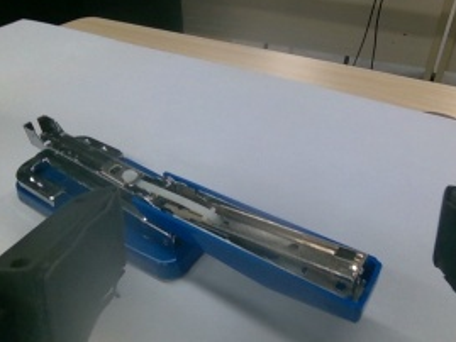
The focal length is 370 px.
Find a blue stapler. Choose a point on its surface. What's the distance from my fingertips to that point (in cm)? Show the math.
Where the fingertips would meet: pixel (276, 200), depth ~ 11.2 cm
Blue stapler: pixel (185, 222), depth ~ 16.4 cm
Forward = object depth - fingertip depth = 16.4 - 11.2 = 5.2 cm
Right of the fingertips ~ -3.6 cm
Down from the fingertips ~ 1.3 cm
Straight-line distance = sqrt(forward**2 + right**2 + down**2) = sqrt(5.2**2 + (-3.6)**2 + 1.3**2) = 6.5 cm
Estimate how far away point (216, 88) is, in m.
0.325
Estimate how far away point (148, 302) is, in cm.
16.8
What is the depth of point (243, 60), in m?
0.428
